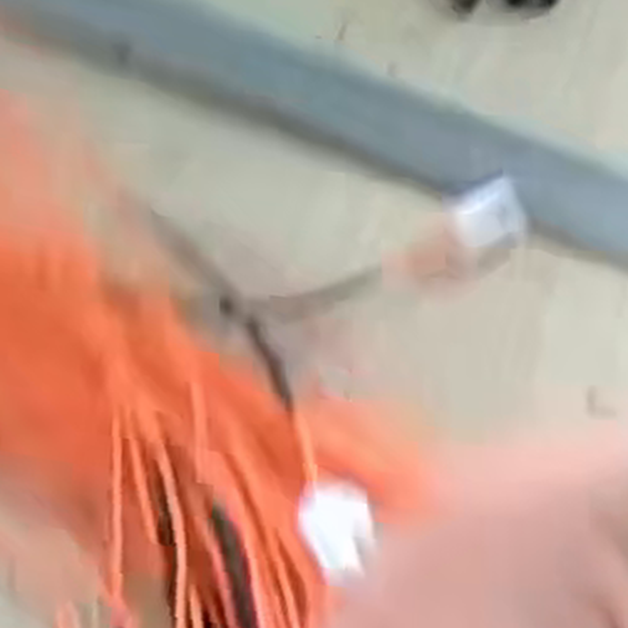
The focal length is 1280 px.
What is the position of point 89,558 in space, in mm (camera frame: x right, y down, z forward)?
(-48, 53, 288)

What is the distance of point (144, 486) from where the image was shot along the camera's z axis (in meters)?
0.29

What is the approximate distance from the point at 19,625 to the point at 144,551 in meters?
0.03

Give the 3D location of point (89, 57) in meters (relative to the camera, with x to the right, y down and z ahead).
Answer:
(-0.067, -0.076, 0.382)

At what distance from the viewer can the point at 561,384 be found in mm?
295

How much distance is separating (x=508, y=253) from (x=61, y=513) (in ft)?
0.40

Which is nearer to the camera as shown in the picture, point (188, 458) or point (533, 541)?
point (533, 541)

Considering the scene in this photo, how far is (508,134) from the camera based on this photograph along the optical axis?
33.7 cm

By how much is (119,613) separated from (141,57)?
17.0 centimetres

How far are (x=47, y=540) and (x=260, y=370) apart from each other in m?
0.06

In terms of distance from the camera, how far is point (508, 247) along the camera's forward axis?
0.32 metres

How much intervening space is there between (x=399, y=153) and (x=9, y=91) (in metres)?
0.12

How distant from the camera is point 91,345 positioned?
0.989 feet

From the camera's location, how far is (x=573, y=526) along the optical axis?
0.13m

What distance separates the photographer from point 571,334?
0.30m

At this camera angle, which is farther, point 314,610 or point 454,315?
point 454,315

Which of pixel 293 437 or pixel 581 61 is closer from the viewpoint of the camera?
pixel 293 437

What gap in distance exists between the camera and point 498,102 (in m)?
0.35

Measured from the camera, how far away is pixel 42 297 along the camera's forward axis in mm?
307

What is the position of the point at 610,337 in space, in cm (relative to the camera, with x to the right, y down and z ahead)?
(7.0, 0.6, 30.0)

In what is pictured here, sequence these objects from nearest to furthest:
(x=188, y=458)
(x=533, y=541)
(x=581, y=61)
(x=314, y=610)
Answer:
1. (x=533, y=541)
2. (x=314, y=610)
3. (x=188, y=458)
4. (x=581, y=61)

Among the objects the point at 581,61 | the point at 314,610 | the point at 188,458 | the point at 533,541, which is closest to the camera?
the point at 533,541

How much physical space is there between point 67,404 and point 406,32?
0.495ft
